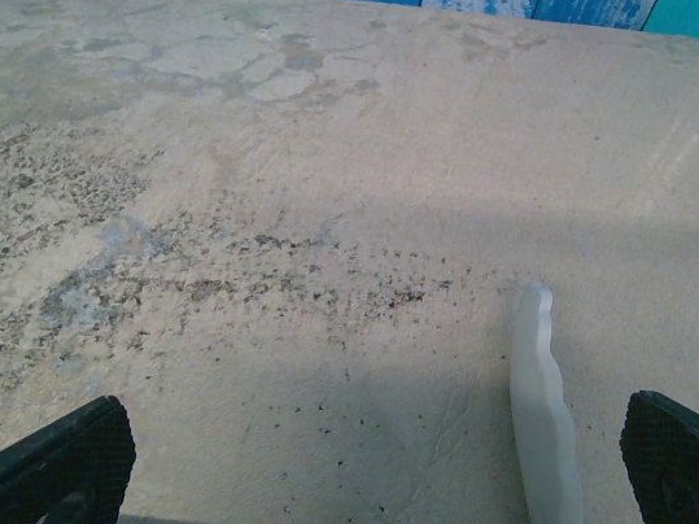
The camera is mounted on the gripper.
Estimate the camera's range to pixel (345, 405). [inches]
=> Roughly 7.1 inches.
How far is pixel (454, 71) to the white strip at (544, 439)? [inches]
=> Roughly 9.9 inches.
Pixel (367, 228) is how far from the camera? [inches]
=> Roughly 9.2 inches.
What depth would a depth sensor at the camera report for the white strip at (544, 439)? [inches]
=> Roughly 5.9 inches.
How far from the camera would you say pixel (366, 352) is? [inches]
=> Roughly 7.6 inches.
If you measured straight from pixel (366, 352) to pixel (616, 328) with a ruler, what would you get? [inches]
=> Roughly 4.2 inches.
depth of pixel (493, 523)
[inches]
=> Roughly 6.2 inches.
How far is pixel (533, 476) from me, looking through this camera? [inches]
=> Roughly 5.9 inches.
